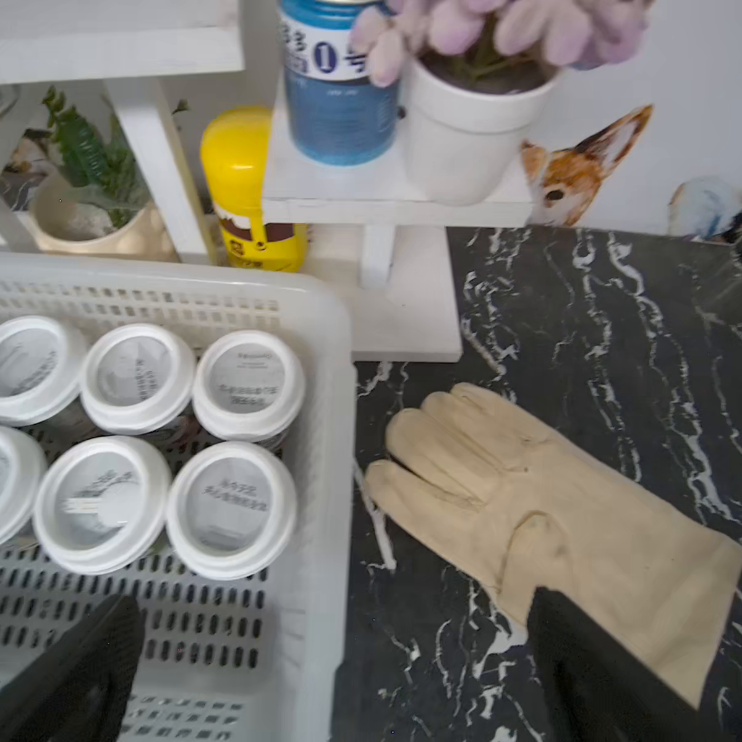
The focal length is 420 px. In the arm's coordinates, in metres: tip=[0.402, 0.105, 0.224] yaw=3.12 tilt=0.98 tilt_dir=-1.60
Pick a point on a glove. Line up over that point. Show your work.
Glove: at (552, 508)
Spot straight below the gripper: (335, 620)
Error right in the image: about 0.161 m
Error up in the image: about 0.072 m
Image right, in the arm's axes = (cos(yaw), sin(yaw)) = (cos(3.12), sin(3.12)) = (-1.000, 0.022)
Image up, in the arm's axes = (-sin(yaw), cos(yaw)) = (-0.022, -1.000)
Move = error right * image right + error up * image up = 0.161 * (-1.000, 0.022) + 0.072 * (-0.022, -1.000) = (-0.163, -0.068) m
New position = tip + move = (0.402, 0.105) + (-0.163, -0.068) = (0.239, 0.037) m
Length of the move = sqrt((-0.163)^2 + (-0.068)^2) = 0.177 m
Lined up before the move (within 0.02 m)? 0.177 >= 0.02, so no
